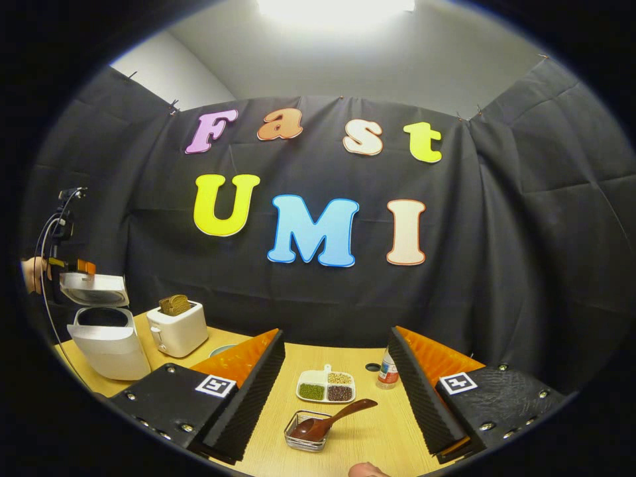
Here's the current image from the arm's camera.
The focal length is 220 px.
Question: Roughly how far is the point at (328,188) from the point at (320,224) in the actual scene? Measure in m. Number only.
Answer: 0.171

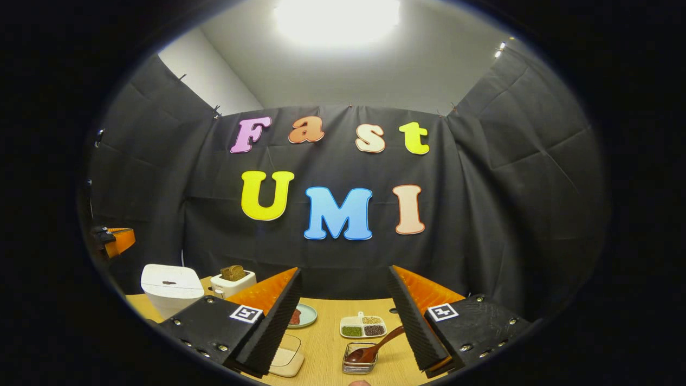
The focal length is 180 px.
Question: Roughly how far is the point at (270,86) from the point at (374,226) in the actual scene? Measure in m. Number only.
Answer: 2.822

